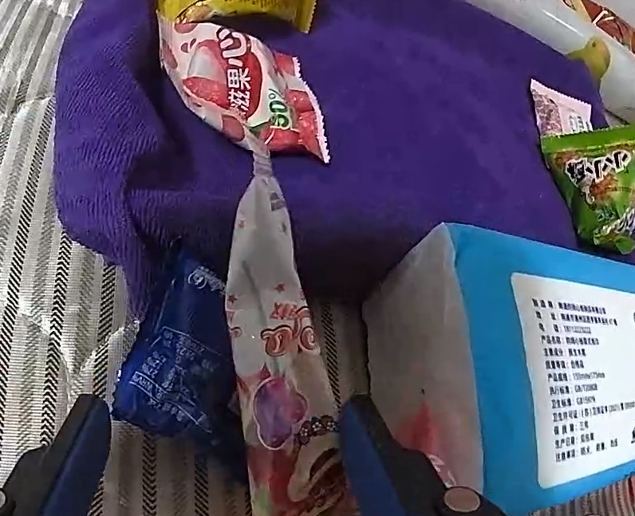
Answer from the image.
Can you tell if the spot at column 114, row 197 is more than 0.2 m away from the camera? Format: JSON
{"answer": false}
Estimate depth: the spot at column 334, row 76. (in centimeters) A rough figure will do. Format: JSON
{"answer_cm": 24}
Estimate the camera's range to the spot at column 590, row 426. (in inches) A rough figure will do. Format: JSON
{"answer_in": 5}
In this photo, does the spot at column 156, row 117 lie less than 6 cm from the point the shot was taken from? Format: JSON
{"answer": false}
